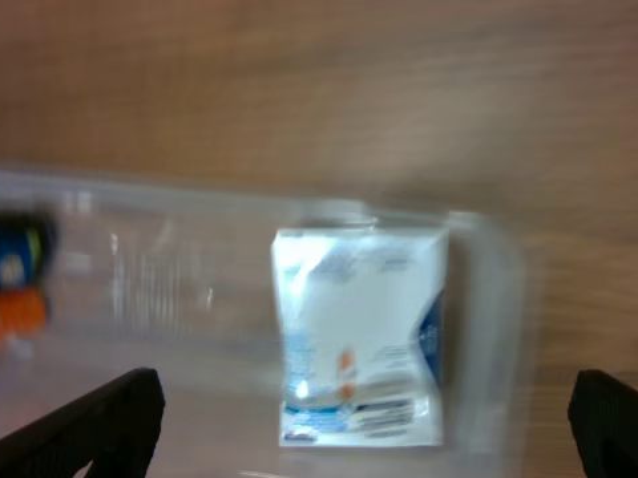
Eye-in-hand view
Question: how much left or right till im lined up with the container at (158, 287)
Use mm. Tell me briefly.
Answer: My estimate is 126mm left.

Question: Where along the depth axis is the container, counting from the camera, in mm? Tell me briefly.
Answer: 268mm.

